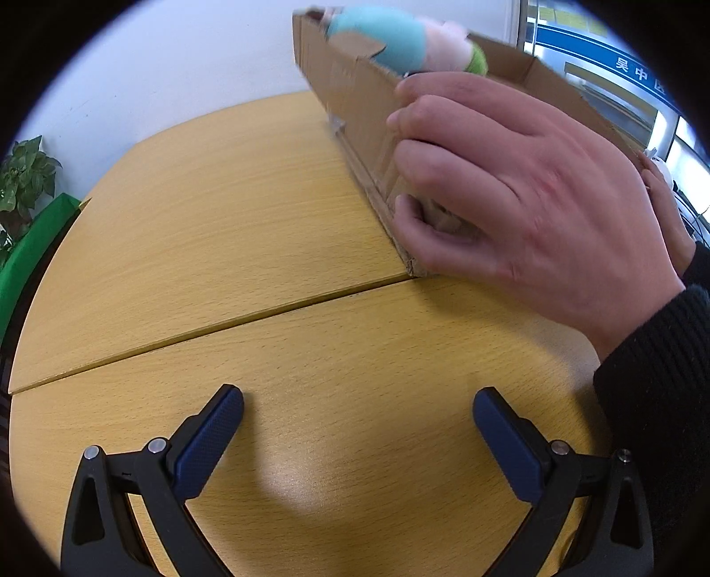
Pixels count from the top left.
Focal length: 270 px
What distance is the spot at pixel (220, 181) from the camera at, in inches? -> 9.7
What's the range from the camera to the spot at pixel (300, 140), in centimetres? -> 30.5
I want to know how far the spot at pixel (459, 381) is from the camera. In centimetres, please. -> 12.9
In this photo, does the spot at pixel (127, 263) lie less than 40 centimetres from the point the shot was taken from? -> yes
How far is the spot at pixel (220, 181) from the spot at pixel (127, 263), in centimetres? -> 13.2
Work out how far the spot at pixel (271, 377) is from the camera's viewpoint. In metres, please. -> 0.130
